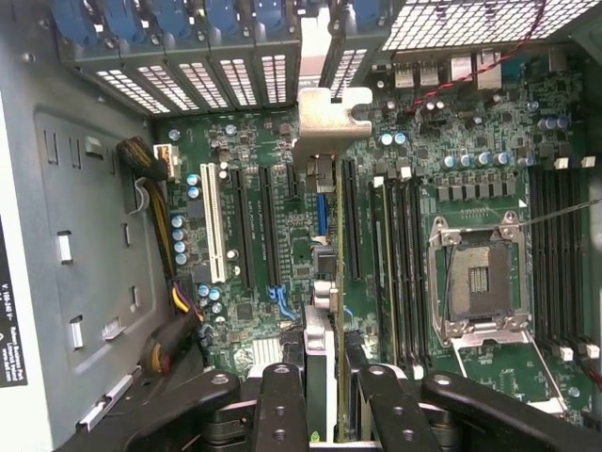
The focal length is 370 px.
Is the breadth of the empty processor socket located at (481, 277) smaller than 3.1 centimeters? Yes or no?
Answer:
no
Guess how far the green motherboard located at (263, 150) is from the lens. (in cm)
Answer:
27.7 centimeters
